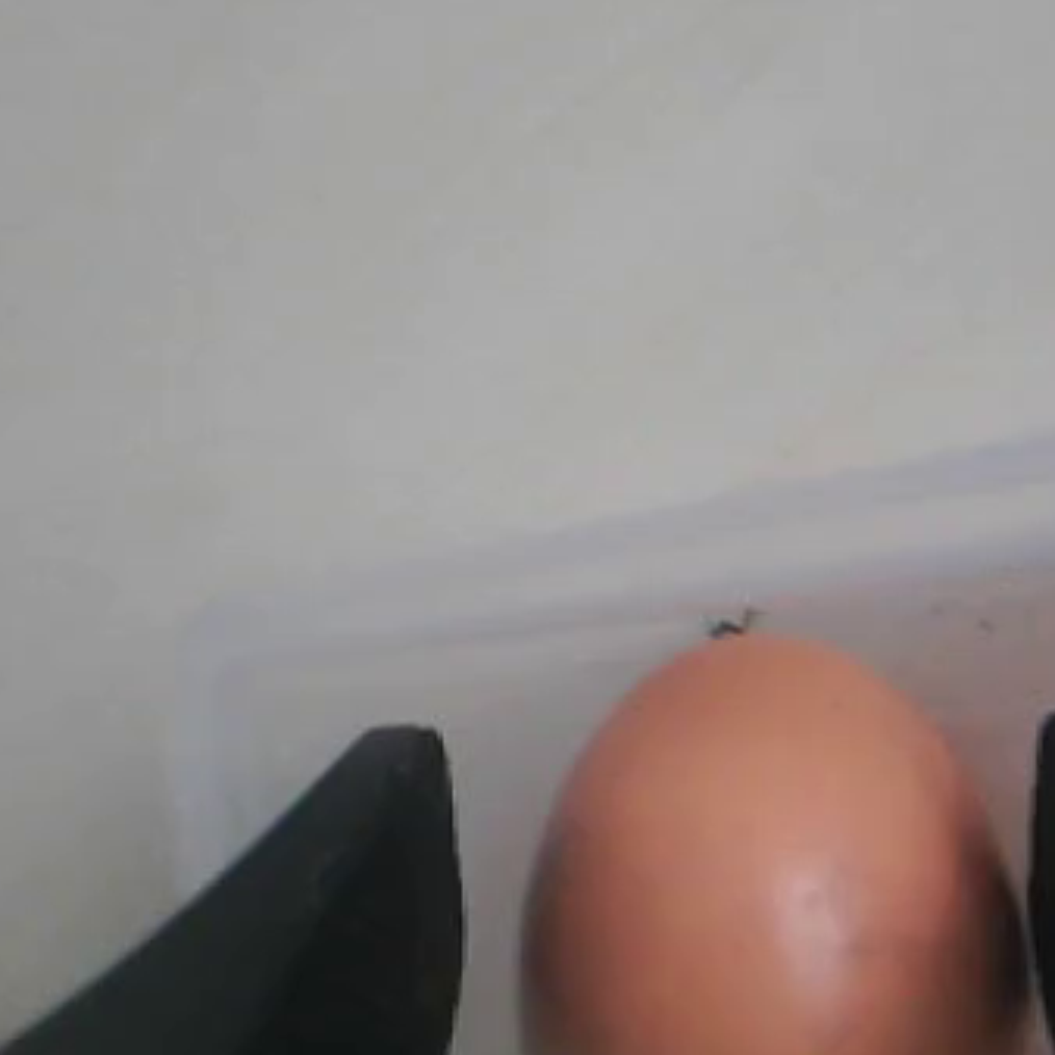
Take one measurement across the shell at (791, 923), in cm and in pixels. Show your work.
Real size ~ 3.7 cm
Endpoints: (525, 923), (1019, 923)
Size in pixels = 1019 - 525 = 494 px
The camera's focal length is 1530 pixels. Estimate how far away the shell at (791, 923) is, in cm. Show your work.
Depth = focal length * real size / size in pixels = 1530 * 3.7 / 494 = 11.5 cm
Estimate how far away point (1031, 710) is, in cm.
14.8
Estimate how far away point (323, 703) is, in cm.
21.4
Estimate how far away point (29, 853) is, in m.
0.26
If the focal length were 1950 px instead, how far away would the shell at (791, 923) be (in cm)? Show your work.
Depth = focal length * real size / size in pixels = 1950 * 3.7 / 494 = 14.6 cm
